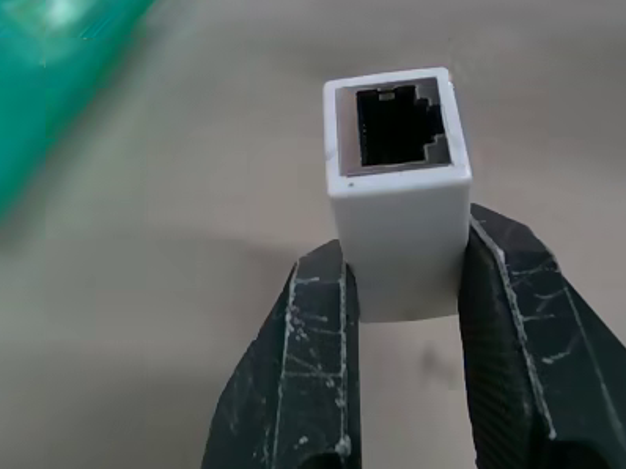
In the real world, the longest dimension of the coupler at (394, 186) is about 1.5 inches.
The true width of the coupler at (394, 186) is 0.7 inches.
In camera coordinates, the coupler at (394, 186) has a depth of 3.1 inches.
